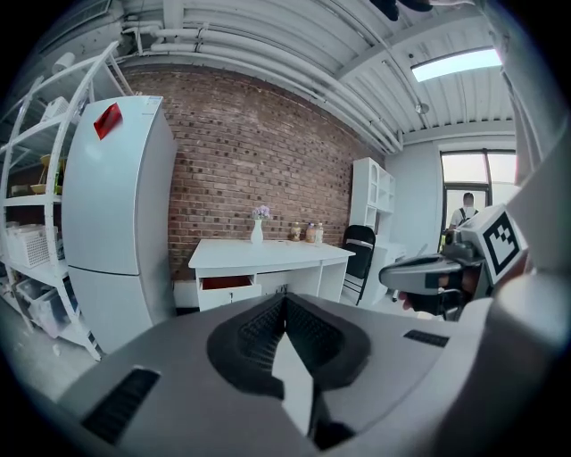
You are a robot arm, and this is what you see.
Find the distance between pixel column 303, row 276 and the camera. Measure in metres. Along the camera's viewing axis, pixel column 303, row 276 is 1.174 metres out.
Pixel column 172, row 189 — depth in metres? Pixel column 172, row 189 appears at a camera distance of 0.903 metres.
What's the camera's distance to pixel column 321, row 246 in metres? The z-distance from the camera to pixel column 321, row 246 is 1.279 metres.
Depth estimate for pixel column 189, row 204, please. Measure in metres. Relative to the camera, pixel column 189, row 204 sits at a depth of 0.987 metres.
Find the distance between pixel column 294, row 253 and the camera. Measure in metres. Relative to the camera, pixel column 294, row 253 sits at a depth of 0.951 metres.
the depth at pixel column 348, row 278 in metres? Relative to the camera, pixel column 348, row 278 sits at a depth of 1.748 metres.
